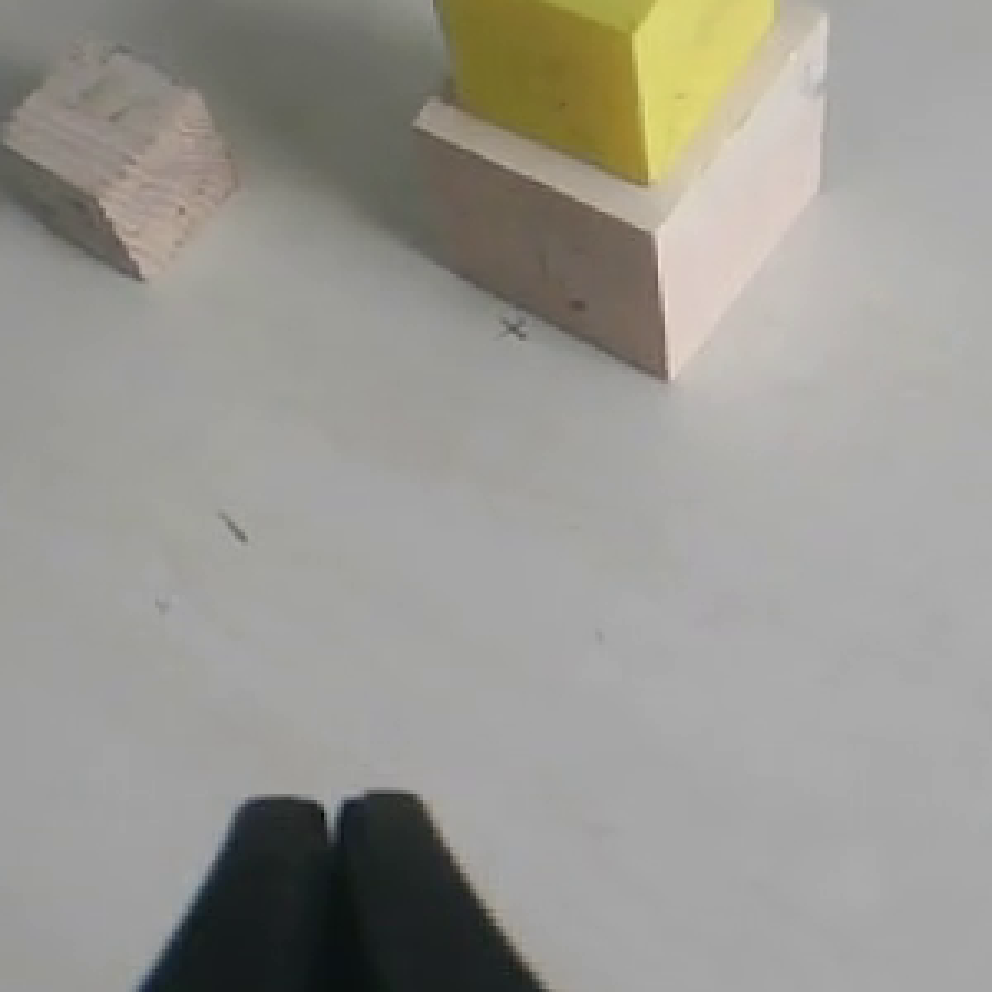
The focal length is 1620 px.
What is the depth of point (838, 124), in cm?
50.9
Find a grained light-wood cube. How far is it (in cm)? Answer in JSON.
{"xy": [629, 266], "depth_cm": 43.7}
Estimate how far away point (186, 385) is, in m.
0.523
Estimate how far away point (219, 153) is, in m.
0.537
